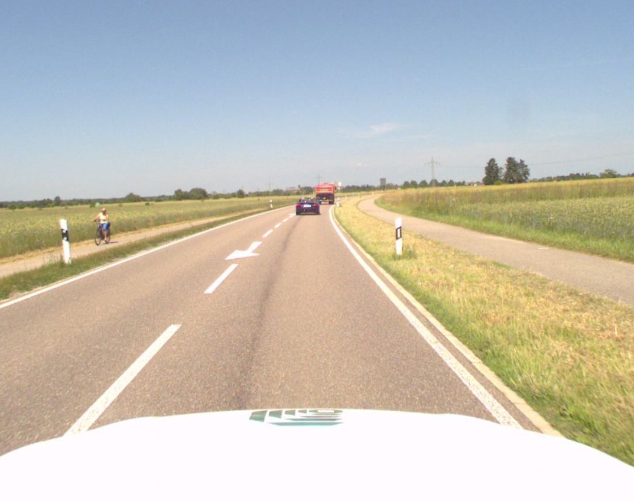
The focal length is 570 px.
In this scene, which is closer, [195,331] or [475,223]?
[195,331]

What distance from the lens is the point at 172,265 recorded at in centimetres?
1250

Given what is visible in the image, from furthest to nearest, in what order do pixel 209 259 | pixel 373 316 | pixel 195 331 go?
pixel 209 259
pixel 373 316
pixel 195 331

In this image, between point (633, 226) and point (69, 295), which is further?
point (633, 226)

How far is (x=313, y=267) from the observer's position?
11896 millimetres

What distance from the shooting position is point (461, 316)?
271 inches

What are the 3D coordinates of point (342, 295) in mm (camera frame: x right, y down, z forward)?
(353, 627, 8677)

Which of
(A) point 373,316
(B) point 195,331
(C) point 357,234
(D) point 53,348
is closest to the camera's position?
(D) point 53,348

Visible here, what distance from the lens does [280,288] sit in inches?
371

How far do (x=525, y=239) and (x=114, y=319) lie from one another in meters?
15.2

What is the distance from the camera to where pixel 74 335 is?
624 cm

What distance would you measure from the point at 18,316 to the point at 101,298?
1391 mm

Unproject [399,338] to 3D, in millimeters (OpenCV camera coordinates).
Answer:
(845, 890, 6209)

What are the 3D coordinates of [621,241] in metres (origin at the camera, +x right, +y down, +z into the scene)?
(7.74, -0.27, 15.14)

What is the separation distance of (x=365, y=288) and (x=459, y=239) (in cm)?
1193

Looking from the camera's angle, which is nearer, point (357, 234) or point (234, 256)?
point (234, 256)

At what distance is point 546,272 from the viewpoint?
458 inches

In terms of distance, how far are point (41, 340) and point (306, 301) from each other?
354 cm

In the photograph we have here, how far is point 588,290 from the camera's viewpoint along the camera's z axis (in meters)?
9.45

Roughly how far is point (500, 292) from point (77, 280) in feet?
24.1

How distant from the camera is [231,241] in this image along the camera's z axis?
61.9ft

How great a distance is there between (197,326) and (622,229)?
1382 centimetres

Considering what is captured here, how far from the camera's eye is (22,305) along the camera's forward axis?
813 centimetres
